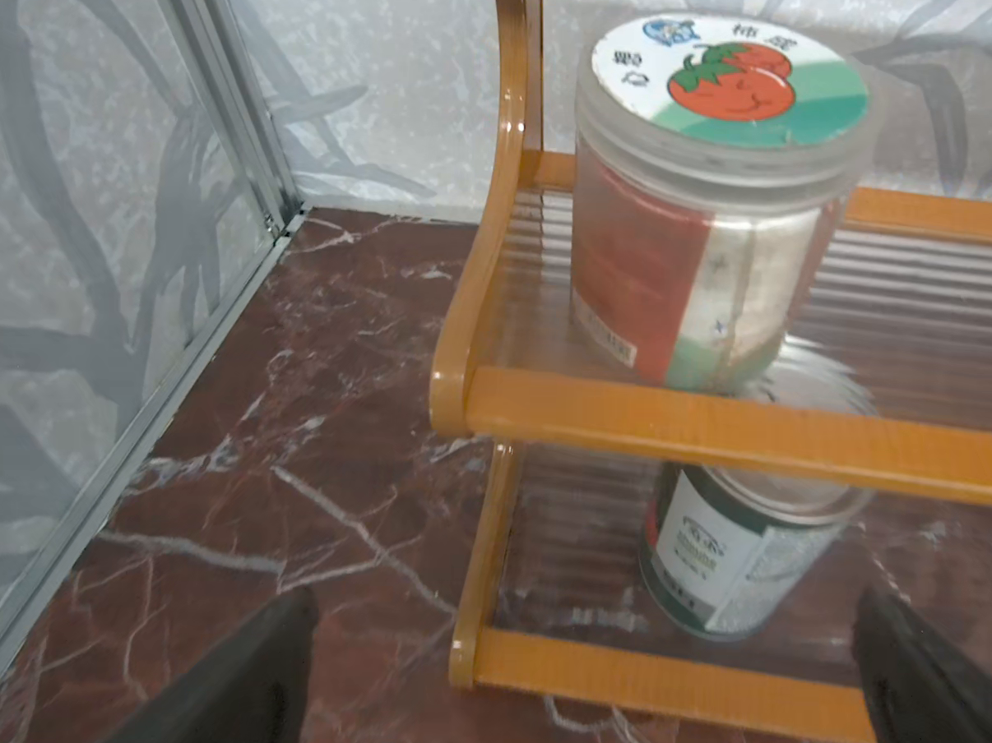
| the wooden post at (484, 569) horizontal offset from tool tip | Left 44 millimetres. |
| the wooden post at (484, 569) distance along gripper axis | 117 millimetres. |
